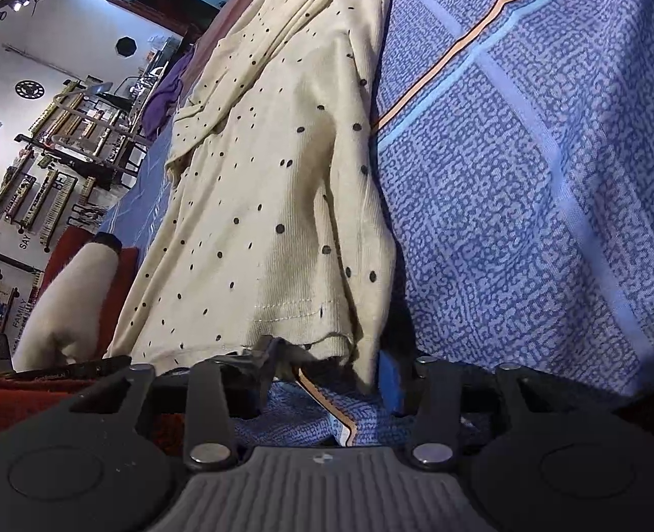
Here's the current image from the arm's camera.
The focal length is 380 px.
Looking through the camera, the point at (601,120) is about 8.6 centimetres away.
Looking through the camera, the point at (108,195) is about 364.0 centimetres away.
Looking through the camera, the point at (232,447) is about 5.9 centimetres away.
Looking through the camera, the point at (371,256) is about 14.4 centimetres away.
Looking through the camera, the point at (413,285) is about 13.7 centimetres away.
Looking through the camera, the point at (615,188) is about 8.4 centimetres away.
